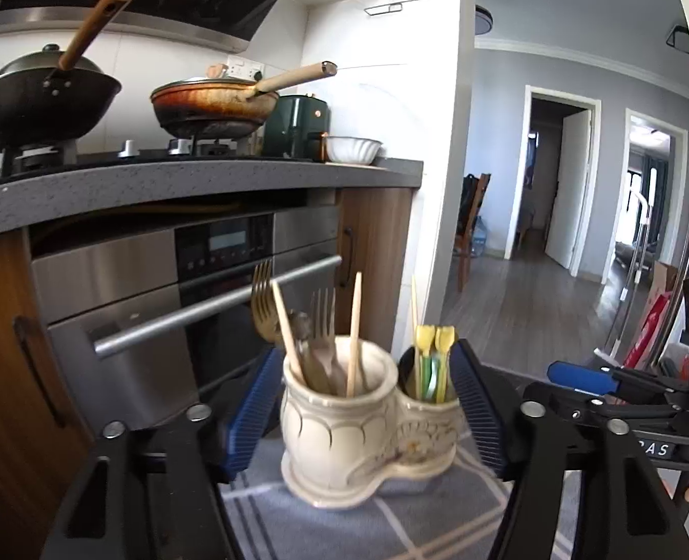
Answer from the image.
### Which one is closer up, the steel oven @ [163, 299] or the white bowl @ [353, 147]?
the steel oven

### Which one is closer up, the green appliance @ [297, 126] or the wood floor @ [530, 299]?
the green appliance

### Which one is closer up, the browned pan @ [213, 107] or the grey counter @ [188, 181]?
the grey counter

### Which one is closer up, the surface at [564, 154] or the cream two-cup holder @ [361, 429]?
the cream two-cup holder @ [361, 429]

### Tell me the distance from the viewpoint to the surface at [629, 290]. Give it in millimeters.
883 mm

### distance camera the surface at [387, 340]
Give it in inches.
46.1 in

